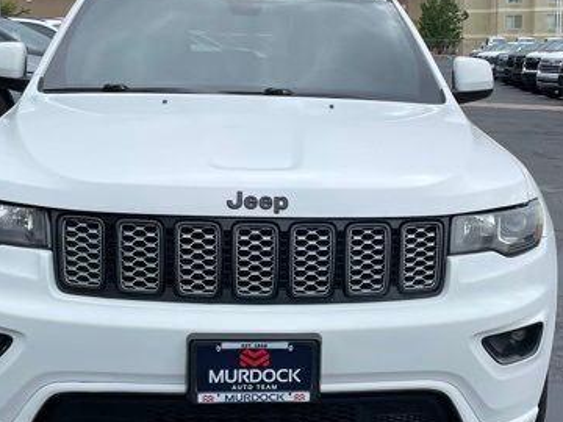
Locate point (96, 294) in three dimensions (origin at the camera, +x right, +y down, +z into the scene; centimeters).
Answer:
(-51, 23, 278)

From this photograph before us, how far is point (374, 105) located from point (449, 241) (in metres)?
1.14

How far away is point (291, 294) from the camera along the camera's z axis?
2791 mm

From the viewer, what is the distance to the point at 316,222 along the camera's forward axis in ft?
9.17

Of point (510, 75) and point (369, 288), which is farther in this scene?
point (510, 75)

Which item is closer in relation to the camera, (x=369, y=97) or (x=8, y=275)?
(x=8, y=275)

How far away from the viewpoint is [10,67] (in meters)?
4.53

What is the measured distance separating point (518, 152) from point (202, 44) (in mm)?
10775

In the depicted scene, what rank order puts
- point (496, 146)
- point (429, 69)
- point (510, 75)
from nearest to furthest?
point (496, 146)
point (429, 69)
point (510, 75)

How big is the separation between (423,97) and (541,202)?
984mm

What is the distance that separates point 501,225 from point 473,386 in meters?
0.49

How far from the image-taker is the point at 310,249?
279 centimetres

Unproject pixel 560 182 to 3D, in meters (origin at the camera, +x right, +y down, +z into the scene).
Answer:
(3.14, -0.33, 11.36)

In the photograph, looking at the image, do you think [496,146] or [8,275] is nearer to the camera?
[8,275]

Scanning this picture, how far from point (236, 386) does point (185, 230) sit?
0.45 meters

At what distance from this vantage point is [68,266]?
9.16ft

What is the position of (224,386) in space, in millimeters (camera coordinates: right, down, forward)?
(-151, 467, 2681)

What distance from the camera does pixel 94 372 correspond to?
105 inches

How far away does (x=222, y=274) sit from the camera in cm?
278

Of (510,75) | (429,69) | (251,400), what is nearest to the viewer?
(251,400)

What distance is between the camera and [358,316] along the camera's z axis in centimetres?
275

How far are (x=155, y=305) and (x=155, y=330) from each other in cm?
10

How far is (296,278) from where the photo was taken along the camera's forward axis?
2.79m
